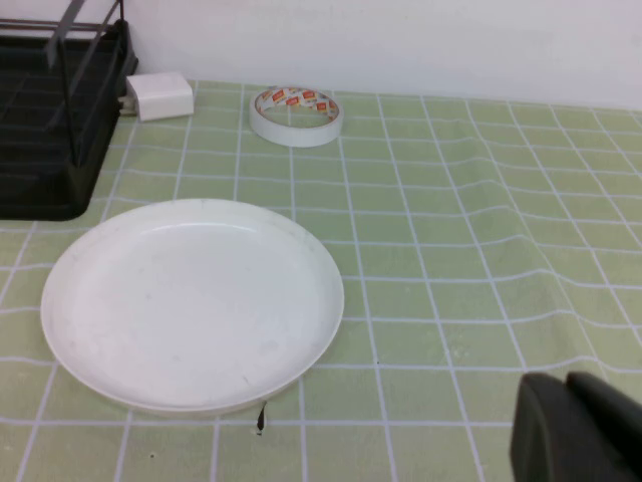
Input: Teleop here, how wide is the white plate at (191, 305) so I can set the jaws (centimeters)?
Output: 19.8
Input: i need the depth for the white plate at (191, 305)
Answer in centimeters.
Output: 42.0
